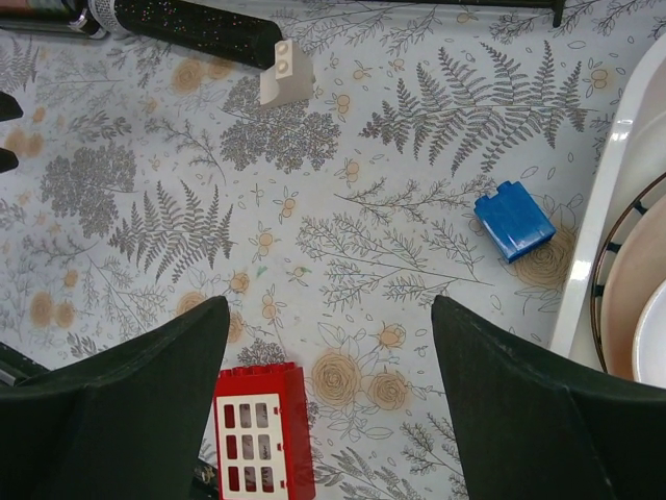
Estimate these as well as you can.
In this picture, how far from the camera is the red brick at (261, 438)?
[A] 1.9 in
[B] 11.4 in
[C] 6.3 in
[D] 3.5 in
B

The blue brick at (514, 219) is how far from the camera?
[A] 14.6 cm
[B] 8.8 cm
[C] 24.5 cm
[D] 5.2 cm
C

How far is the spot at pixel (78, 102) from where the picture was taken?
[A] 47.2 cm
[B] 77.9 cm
A

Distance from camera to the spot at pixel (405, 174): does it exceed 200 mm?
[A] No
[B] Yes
B

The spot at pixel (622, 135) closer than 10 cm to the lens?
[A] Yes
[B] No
B

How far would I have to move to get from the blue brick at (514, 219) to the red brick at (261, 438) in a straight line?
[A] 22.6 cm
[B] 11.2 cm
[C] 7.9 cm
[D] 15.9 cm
A

